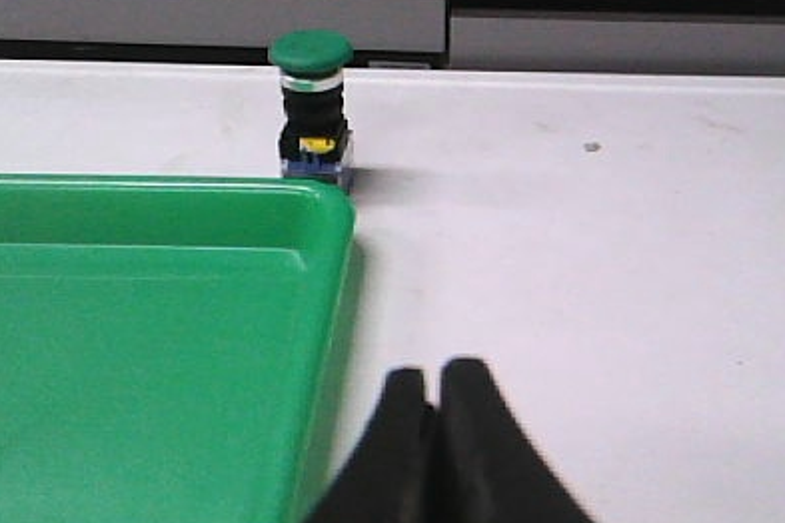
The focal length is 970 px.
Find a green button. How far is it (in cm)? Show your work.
Position in the image: (304, 52)
Edges: (268, 52), (352, 52)
Span in pixels = 352 - 268 = 84 px
Real span: about 3.7 cm
Distance from the camera = focal length * real span / span in pixels = 970 * 3.7 / 84 = 42.7 cm
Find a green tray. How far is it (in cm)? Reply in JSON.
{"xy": [64, 404], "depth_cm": 35.6}
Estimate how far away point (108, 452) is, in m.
0.336
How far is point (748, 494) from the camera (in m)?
0.319
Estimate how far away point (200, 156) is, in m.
0.512
